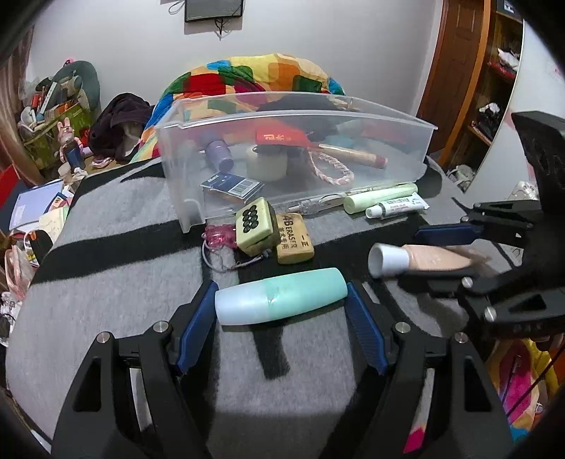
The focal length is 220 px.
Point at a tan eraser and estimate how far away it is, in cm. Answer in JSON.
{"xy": [295, 238], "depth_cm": 14.4}
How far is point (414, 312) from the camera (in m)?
0.115
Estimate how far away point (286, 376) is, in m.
0.089
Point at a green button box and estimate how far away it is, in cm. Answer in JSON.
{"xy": [256, 226], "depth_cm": 13.4}
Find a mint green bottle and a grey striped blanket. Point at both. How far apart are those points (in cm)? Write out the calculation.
Mint green bottle: pixel (281, 295), depth ≈ 10.6 cm
Grey striped blanket: pixel (106, 300), depth ≈ 10.3 cm
Offset across the image ≈ 11.8 cm
Depth offset = 10.6 − 10.3 = 0.3 cm
Distance = √(offset across the image² + depth offset²) = √(11.8² + 0.3²) = 11.8 cm
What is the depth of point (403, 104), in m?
1.838
